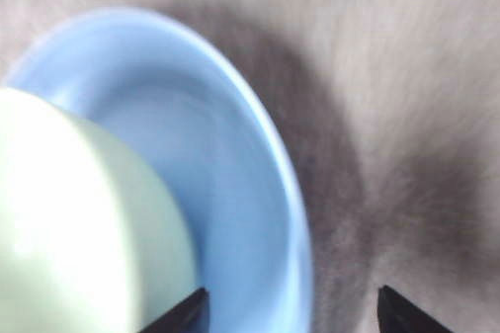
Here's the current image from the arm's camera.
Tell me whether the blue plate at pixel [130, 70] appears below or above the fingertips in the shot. Above
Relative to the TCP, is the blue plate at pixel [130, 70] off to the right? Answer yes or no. No
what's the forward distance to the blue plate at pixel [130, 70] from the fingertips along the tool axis About 89 mm
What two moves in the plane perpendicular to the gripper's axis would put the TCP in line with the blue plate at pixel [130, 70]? 68 mm to the left / 53 mm up
